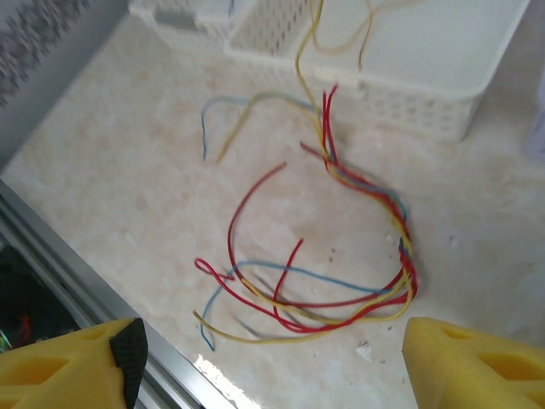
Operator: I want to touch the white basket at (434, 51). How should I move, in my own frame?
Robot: right by 17.1 centimetres, up by 6.9 centimetres, forward by 31.6 centimetres
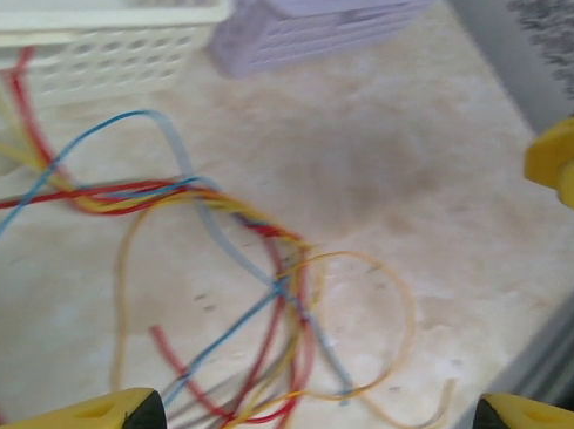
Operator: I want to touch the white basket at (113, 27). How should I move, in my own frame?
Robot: left by 9.8 centimetres, up by 7.0 centimetres, forward by 17.0 centimetres
